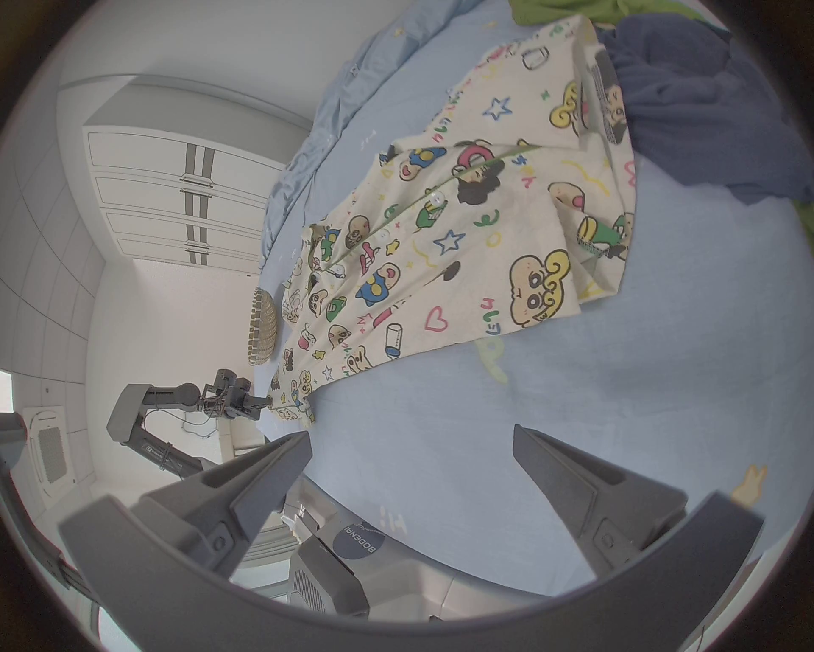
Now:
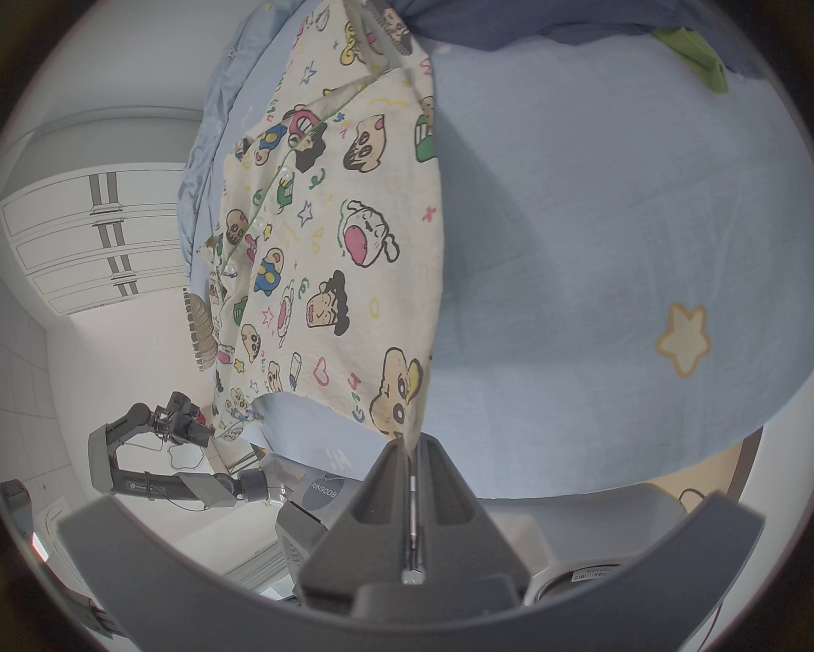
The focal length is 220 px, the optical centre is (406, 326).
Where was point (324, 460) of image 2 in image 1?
[372, 513]
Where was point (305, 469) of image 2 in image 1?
[338, 508]
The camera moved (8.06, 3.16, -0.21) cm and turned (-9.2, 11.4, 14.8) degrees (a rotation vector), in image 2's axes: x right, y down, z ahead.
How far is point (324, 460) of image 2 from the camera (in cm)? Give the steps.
Match in image 1: (372, 513)
Lens distortion: too large to triangulate
Depth ≈ 27.2 cm
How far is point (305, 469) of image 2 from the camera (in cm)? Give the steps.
Match in image 1: (338, 508)
Lens distortion: too large to triangulate
Depth ≈ 33.5 cm
